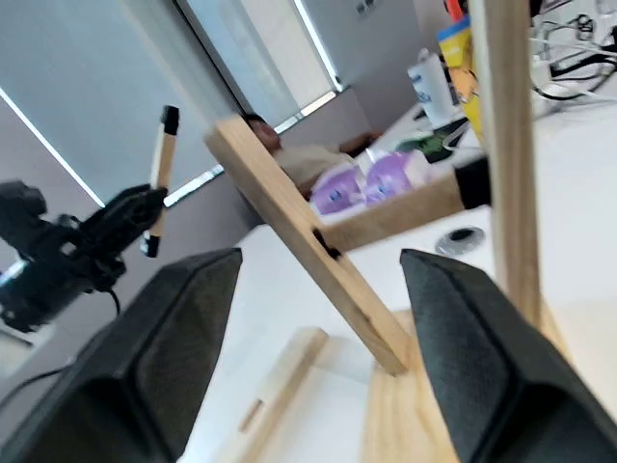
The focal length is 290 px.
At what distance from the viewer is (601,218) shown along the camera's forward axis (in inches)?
10.76

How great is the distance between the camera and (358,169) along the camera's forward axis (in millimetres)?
710

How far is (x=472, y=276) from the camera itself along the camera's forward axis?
0.072m

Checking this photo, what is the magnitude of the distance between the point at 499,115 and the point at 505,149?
0.017m

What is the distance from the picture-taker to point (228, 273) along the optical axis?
89mm

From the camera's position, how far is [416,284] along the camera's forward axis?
0.090m

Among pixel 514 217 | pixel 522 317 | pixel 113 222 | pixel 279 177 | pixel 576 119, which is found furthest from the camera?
pixel 576 119

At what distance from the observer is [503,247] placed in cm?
16.3

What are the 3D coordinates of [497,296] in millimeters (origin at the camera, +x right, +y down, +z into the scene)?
(42, 11, 66)

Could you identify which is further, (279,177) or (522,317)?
(279,177)

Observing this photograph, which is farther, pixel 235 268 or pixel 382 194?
pixel 382 194

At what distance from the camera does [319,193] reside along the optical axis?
717 mm

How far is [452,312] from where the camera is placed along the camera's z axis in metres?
0.069

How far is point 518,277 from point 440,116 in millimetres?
846

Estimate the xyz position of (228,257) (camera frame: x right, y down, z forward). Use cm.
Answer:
(-2.6, 0.3, 9.0)

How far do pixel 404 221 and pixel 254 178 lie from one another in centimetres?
10.2

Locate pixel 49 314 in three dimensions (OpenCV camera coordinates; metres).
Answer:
(-0.241, 0.063, 0.267)

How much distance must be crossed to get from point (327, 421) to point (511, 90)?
0.265 m

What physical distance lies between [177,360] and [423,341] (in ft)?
0.217

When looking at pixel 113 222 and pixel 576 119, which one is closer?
pixel 113 222

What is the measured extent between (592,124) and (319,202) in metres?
0.497

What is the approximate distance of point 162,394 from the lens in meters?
0.059

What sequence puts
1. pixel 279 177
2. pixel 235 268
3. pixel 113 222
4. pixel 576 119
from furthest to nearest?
pixel 576 119 > pixel 113 222 > pixel 279 177 > pixel 235 268
